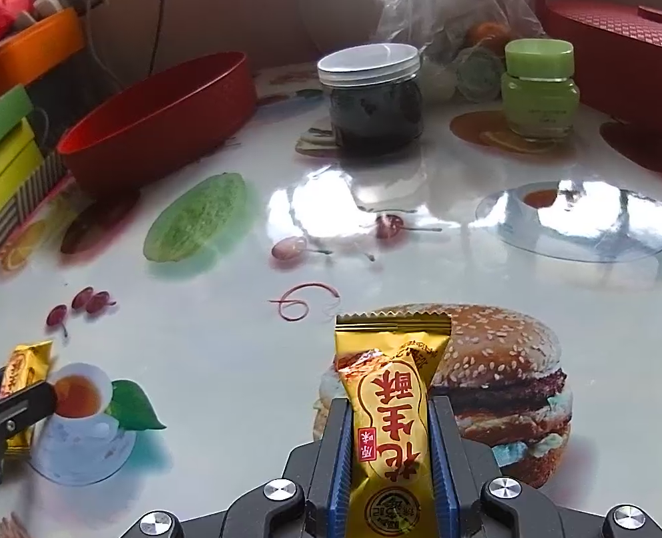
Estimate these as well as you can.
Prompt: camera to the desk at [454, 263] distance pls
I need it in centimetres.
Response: Roughly 18 centimetres.

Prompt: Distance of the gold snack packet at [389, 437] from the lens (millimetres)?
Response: Roughly 96 millimetres.

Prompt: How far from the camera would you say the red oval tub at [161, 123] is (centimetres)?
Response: Roughly 30 centimetres.

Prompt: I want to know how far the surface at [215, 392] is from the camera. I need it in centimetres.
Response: Roughly 16 centimetres.

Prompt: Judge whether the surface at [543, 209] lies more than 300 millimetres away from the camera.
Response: No.

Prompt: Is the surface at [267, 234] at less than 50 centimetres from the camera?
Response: Yes.

